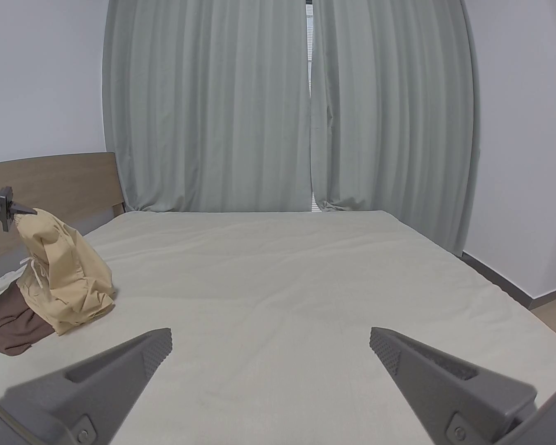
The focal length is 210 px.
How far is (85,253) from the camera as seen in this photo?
49.7cm

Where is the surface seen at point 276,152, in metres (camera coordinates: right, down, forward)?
(-0.008, -0.457, 1.367)

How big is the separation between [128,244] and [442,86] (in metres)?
2.169

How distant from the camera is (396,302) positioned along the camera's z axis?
1.693 feet

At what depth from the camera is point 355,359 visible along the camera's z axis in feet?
1.177

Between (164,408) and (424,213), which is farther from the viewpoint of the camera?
(424,213)

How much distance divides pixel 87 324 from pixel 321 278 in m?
0.685

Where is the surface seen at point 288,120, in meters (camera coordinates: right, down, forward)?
(0.073, -0.650, 1.297)

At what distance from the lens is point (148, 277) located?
25.12 inches

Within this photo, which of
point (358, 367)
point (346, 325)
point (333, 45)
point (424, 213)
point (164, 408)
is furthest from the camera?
point (424, 213)

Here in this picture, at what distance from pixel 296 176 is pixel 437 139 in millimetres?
1054

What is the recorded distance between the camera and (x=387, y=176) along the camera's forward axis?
54.88 inches

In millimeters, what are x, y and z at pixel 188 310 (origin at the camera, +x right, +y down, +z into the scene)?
(-232, 228, 505)

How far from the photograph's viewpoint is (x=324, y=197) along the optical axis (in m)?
1.466

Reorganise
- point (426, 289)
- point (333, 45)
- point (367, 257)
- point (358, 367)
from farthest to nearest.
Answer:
point (333, 45) → point (367, 257) → point (426, 289) → point (358, 367)

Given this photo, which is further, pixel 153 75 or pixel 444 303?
pixel 153 75

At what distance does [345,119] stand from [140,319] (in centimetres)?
143.3

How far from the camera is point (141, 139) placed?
4.309 feet

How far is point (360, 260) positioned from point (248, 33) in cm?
149.7

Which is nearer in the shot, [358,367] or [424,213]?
[358,367]

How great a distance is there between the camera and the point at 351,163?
53.30 inches

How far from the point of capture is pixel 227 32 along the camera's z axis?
1102 millimetres

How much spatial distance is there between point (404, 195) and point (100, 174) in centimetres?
216.7
